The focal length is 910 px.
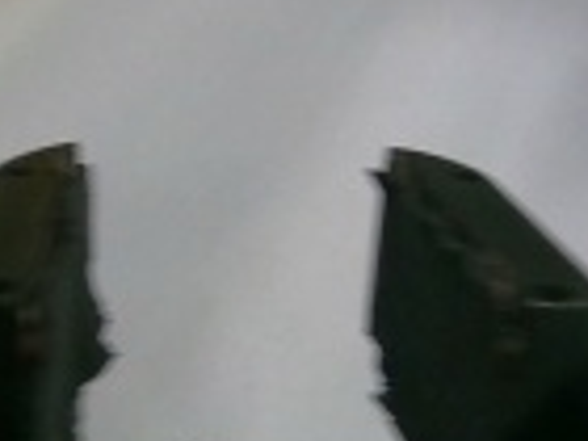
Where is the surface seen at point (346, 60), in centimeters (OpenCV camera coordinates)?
(1.5, -4.8, 27.7)

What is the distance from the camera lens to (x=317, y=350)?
20.6 centimetres

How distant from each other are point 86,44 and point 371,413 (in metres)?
0.135

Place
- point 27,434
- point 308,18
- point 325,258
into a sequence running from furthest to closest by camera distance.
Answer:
point 308,18 → point 325,258 → point 27,434

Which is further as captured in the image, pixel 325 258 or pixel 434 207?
pixel 325 258

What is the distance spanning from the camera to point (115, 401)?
0.613ft

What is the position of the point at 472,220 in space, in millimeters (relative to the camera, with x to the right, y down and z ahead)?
(17, 0, 91)

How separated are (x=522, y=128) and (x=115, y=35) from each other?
0.394 feet

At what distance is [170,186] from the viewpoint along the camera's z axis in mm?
230

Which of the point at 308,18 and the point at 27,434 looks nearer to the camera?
the point at 27,434

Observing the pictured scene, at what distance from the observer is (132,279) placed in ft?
0.684

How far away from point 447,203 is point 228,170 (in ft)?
0.484

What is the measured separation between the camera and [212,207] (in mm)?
228

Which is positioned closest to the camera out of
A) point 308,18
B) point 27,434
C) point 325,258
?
point 27,434

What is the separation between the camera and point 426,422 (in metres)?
0.093

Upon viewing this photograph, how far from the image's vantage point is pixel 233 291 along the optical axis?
212mm

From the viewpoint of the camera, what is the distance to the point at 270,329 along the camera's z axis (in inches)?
8.14

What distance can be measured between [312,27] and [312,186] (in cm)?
6.9

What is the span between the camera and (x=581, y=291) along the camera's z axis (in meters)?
0.080

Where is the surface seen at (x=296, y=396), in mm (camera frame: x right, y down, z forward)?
(0, 37, 197)

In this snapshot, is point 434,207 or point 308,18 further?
point 308,18

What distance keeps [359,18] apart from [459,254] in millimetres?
217
